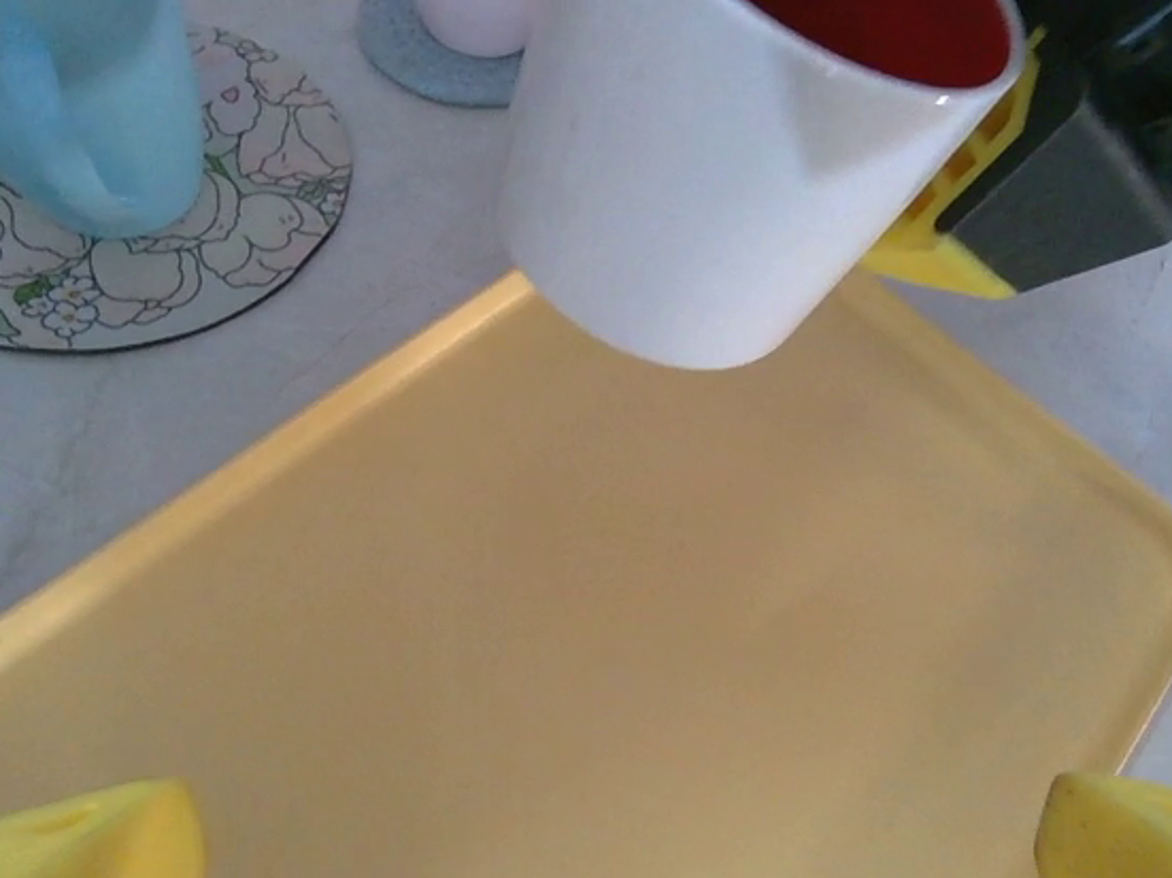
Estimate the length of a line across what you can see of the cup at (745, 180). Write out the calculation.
Physical size ≈ 8.3 cm
Edge pixels: (505, 180), (926, 180)
Size in the image = 926 - 505 = 421 px
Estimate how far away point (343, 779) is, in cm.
24.0
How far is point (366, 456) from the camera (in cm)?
28.5
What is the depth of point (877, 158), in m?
0.139
